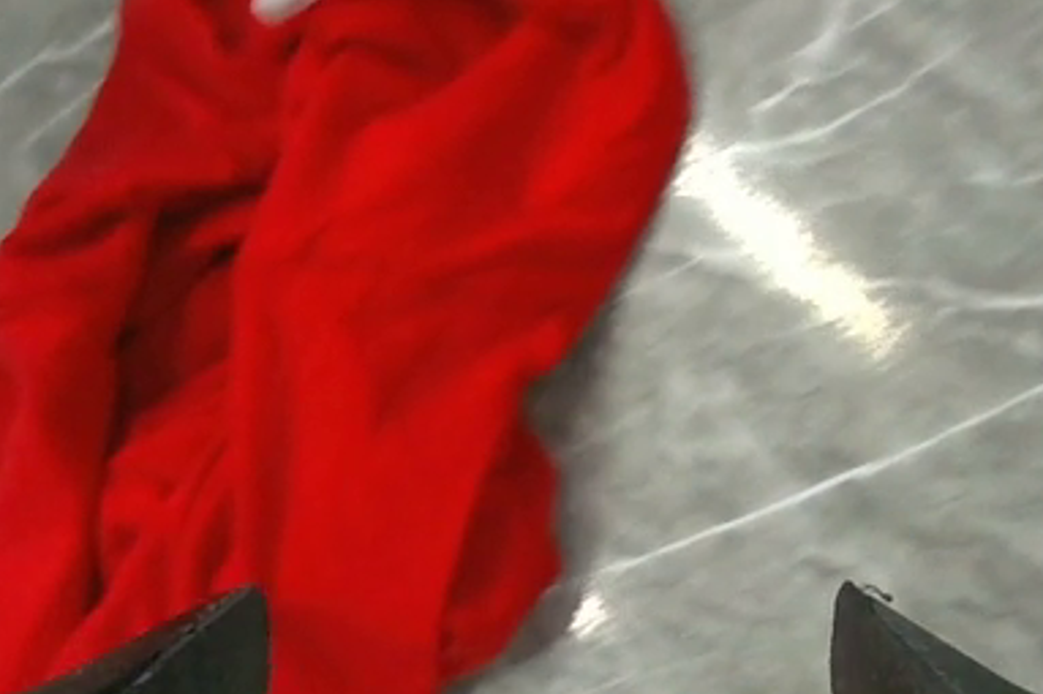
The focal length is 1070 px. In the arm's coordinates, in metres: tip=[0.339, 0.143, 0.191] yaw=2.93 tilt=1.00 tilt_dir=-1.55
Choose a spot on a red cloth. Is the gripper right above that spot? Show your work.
Red cloth: pixel (254, 338)
Spot straight below the gripper: (783, 596)
Gap right in the image ~ -0.142 m
Gap up in the image ~ 0.075 m
Image right, in the arm's axes = (cos(yaw), sin(yaw)) = (cos(2.93), sin(2.93)) = (-0.978, 0.210)
Image up, in the arm's axes = (-sin(yaw), cos(yaw)) = (-0.210, -0.978)
Move = gap right * image right + gap up * image up = -0.142 * (-0.978, 0.210) + 0.075 * (-0.210, -0.978) = (0.123, -0.103) m
Target = tip + move = (0.339, 0.143) + (0.123, -0.103) = (0.462, 0.040) m
Length of the move = sqrt(0.123**2 + (-0.103)**2) = 0.160 m
Lined up (within 0.02 m)? 0.160 >= 0.02, so no
